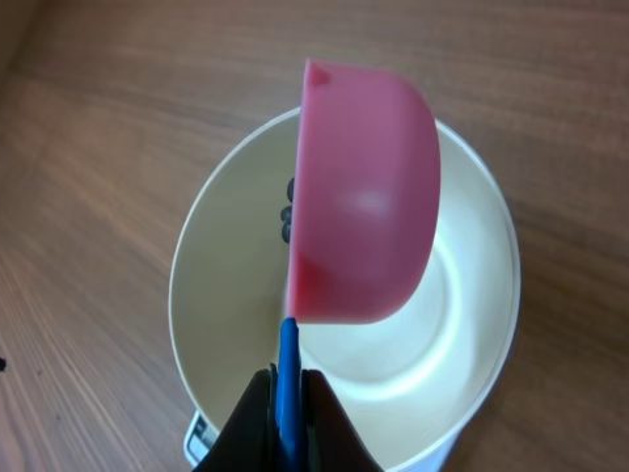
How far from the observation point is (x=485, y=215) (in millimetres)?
179

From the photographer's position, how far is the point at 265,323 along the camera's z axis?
25.7 centimetres

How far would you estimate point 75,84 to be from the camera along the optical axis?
0.556 meters

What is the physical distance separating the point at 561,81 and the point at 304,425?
266mm

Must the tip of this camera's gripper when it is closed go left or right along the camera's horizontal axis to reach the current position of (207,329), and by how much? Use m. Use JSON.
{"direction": "left", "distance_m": 0.053}

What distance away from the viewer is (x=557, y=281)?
232 millimetres

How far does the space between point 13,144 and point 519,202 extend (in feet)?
2.226

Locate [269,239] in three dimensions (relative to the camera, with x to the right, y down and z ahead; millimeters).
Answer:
(-28, 2, 261)

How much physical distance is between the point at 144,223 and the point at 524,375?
1.124 ft

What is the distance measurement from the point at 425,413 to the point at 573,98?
195mm

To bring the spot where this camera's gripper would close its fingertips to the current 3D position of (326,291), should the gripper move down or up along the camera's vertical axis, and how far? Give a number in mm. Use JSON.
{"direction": "up", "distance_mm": 21}

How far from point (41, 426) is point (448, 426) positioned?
1.416 feet

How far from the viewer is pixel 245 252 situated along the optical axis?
0.255m

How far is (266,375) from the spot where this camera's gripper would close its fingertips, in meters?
0.010

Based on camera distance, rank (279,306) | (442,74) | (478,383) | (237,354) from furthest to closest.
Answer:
(442,74), (279,306), (237,354), (478,383)

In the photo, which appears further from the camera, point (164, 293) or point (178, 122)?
point (178, 122)

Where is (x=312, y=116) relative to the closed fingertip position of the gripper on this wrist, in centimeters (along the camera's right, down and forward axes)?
(0.5, -6.4, 0.9)

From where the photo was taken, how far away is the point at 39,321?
0.457 m

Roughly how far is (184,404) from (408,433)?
207 millimetres

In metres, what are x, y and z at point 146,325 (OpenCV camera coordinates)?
(-0.151, 0.081, 0.373)

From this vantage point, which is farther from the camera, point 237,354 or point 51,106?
point 51,106

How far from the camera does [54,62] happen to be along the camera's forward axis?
0.608 metres

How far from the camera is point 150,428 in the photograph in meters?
0.341

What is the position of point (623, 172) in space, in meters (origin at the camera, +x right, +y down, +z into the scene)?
(0.161, -0.033, 0.230)

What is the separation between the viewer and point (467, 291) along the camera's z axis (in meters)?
0.232

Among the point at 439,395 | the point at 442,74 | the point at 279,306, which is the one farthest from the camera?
the point at 442,74

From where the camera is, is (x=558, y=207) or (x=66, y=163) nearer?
(x=558, y=207)
